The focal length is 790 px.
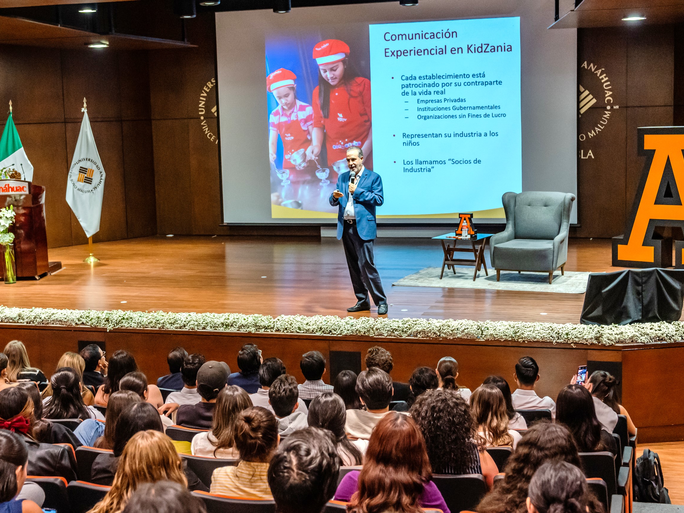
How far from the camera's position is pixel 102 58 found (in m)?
11.2

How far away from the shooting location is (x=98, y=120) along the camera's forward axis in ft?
36.8

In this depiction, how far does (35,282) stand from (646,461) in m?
6.12

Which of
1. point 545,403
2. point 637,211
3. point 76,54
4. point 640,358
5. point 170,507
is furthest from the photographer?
point 76,54

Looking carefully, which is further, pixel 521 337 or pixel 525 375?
pixel 521 337

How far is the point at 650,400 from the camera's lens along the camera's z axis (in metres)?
5.41

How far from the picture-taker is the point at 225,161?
38.2 ft

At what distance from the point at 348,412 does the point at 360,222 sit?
2.80 meters

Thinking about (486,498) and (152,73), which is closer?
(486,498)

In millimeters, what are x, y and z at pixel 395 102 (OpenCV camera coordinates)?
(721, -2072, 10616)

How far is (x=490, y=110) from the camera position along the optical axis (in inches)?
408

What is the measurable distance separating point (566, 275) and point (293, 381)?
486 cm

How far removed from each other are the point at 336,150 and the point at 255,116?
1377 millimetres

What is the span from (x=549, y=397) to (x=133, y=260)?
20.6 ft

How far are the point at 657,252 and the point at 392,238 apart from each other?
13.8ft

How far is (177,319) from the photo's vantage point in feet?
20.2

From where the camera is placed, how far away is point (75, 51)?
428 inches

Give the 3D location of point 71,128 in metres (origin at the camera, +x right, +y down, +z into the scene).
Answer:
(-3.77, -1.78, 10.93)

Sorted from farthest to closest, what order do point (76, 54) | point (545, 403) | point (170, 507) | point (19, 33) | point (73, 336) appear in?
point (76, 54) → point (19, 33) → point (73, 336) → point (545, 403) → point (170, 507)

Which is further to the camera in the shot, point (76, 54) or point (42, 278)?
point (76, 54)

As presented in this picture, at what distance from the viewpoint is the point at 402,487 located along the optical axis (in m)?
2.29

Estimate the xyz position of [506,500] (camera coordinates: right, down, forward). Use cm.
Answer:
(50, 74, 240)

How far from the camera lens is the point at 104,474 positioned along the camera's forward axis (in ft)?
9.71
